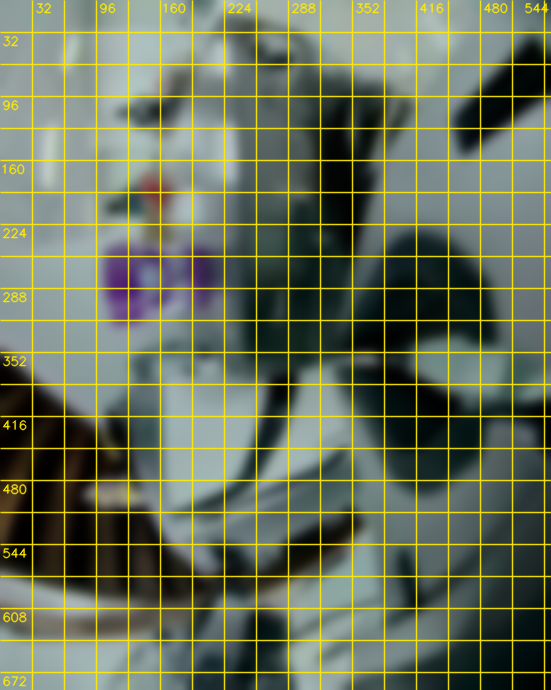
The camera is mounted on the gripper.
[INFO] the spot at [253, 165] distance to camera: 194 mm
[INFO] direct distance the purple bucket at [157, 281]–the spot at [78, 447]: 1569 mm
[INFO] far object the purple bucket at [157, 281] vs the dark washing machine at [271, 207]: The purple bucket
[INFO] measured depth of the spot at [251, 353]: 280 mm
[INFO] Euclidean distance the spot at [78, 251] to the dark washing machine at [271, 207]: 1769 mm
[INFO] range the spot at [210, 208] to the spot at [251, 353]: 228 mm
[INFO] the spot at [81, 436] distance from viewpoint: 1076 mm
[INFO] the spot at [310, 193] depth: 238 mm
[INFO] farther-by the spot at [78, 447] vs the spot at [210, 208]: 695 mm
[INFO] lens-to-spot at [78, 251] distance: 1078 mm
